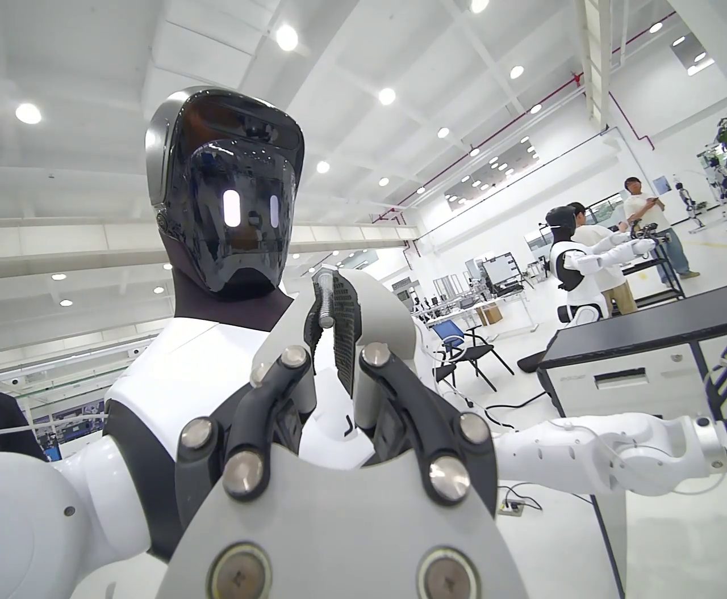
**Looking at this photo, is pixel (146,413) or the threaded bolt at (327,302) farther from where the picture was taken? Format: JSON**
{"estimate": "pixel (146,413)"}

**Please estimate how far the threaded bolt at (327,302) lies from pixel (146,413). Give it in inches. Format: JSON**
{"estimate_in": 7.5}

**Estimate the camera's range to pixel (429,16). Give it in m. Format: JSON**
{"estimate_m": 3.048}

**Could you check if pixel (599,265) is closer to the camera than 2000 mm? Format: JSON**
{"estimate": true}

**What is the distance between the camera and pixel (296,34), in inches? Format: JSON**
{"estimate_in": 111.3}

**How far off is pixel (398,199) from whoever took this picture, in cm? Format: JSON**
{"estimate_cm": 686.5}

